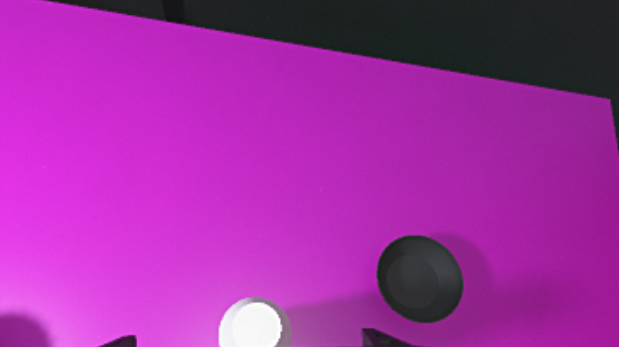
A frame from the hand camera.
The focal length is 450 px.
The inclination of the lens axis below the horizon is 65°.
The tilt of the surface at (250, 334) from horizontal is 0°.
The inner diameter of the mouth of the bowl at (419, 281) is 8.3 cm.
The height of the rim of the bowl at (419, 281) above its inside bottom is 2.1 cm.
